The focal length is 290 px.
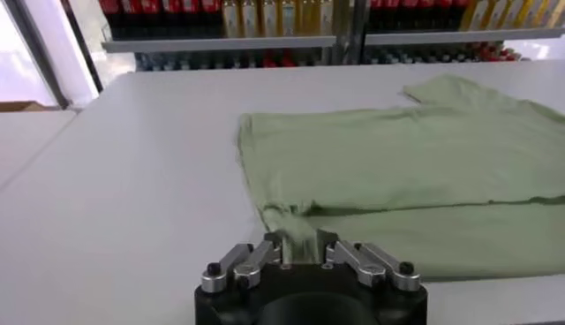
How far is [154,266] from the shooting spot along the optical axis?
0.278 meters

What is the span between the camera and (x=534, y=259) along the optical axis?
27.9cm

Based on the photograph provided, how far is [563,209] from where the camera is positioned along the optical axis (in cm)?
32.4

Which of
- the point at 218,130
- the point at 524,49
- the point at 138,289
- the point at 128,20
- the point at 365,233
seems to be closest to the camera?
the point at 138,289

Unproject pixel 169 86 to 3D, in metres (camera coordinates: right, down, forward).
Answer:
(-0.230, -0.163, 0.591)

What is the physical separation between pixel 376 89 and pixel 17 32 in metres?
1.986

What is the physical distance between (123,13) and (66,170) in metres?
0.892

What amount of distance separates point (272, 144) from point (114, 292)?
261 mm

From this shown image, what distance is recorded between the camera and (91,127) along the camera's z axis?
18.46 inches

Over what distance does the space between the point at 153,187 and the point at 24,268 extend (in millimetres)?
140

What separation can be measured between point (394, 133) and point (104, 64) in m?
1.669

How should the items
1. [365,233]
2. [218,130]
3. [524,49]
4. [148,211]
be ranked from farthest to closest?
[524,49] → [218,130] → [148,211] → [365,233]

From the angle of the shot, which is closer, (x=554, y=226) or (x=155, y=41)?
(x=554, y=226)

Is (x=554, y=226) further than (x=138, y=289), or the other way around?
(x=554, y=226)

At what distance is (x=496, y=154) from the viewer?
0.407 m

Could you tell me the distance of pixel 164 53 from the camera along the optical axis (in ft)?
4.166

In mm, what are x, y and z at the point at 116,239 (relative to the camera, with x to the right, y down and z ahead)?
(-173, 75, 301)

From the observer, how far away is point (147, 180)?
0.371 meters

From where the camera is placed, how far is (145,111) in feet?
1.672

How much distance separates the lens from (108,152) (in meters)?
0.417

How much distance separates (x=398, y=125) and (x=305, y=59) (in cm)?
97.9

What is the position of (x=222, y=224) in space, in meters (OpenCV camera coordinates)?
(-0.066, 0.062, 0.317)

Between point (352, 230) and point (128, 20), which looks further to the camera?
point (128, 20)
